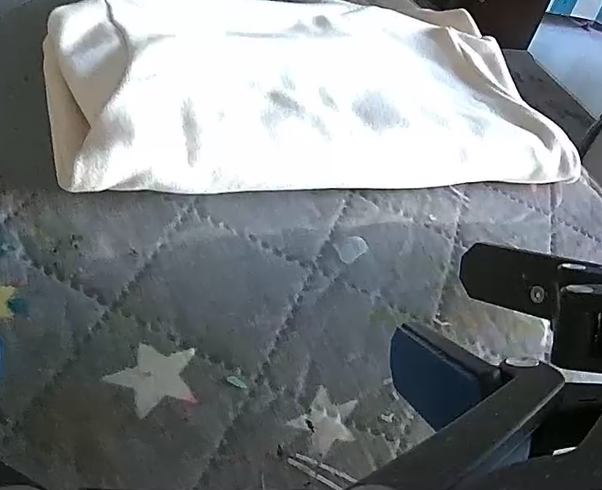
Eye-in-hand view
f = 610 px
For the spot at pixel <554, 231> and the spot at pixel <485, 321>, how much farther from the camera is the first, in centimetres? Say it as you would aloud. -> Six centimetres
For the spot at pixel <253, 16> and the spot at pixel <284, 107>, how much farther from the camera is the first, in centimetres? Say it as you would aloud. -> Five centimetres
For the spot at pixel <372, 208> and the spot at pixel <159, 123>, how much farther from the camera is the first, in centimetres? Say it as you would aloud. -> Five centimetres
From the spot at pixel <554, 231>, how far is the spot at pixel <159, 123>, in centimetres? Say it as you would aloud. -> Twenty-one centimetres
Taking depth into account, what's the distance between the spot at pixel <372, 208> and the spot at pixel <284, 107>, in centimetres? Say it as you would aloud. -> Six centimetres
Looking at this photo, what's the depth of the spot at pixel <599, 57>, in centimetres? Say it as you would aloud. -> Two hundred sixty-two centimetres
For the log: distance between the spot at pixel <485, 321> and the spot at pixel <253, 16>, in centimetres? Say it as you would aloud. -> Nineteen centimetres
